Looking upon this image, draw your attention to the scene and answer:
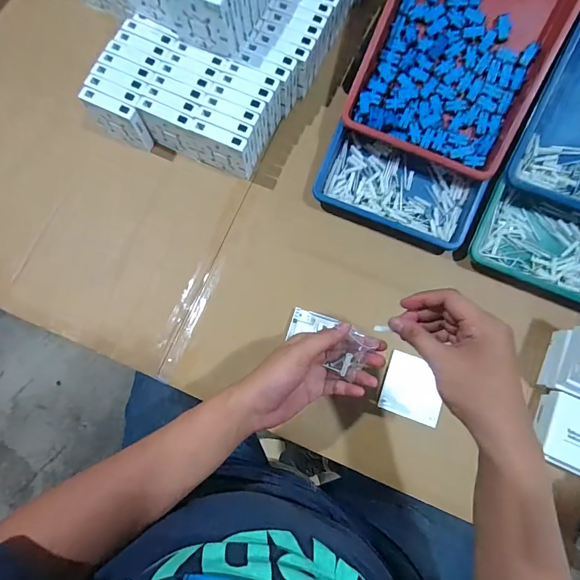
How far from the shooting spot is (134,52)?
54.6 centimetres

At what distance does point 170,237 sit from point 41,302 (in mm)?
224

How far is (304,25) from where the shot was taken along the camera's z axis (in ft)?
1.820

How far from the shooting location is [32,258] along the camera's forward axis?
58.2cm

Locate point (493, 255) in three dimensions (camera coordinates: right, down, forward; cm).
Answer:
(31.2, -5.3, 56.5)

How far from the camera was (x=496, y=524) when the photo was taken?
30.5 cm

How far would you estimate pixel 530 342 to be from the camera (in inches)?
21.76

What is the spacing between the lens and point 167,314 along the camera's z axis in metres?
0.559

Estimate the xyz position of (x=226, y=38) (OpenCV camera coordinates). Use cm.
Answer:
(-9.0, -35.4, 52.0)

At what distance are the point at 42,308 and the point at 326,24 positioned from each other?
619 mm

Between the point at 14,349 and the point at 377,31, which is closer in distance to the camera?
the point at 377,31

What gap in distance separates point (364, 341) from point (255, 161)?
0.347 meters

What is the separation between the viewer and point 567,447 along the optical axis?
48.4cm

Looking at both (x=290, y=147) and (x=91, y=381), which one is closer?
(x=290, y=147)

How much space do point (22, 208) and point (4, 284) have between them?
12.3 cm

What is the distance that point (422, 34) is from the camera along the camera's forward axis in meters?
0.529

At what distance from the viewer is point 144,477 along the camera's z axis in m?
0.349

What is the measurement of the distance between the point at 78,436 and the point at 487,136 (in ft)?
4.609

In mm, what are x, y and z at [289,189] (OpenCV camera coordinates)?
(-1, -164, 597)

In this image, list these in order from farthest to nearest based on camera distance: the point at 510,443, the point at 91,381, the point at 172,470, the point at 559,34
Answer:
the point at 91,381
the point at 559,34
the point at 172,470
the point at 510,443

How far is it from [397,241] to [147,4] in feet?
1.686

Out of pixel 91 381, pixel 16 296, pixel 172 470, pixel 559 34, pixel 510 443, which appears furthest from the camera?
pixel 91 381

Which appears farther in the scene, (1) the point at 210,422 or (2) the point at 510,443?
(1) the point at 210,422
